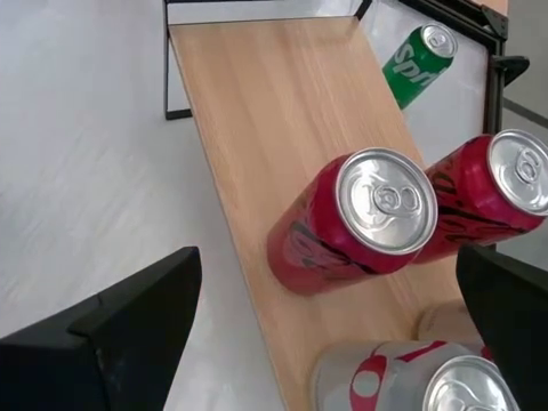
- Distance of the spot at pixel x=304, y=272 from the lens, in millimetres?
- Approximately 219 mm.
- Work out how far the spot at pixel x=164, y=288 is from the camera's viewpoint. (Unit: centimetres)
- Approximately 8.6 cm.
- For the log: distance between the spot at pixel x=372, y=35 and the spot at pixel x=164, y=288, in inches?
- Approximately 24.8 in.
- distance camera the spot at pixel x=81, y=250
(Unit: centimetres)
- Approximately 39.1 cm.
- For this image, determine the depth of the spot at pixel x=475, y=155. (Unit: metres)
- Approximately 0.212 m.
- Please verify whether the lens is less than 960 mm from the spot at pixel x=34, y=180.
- Yes.
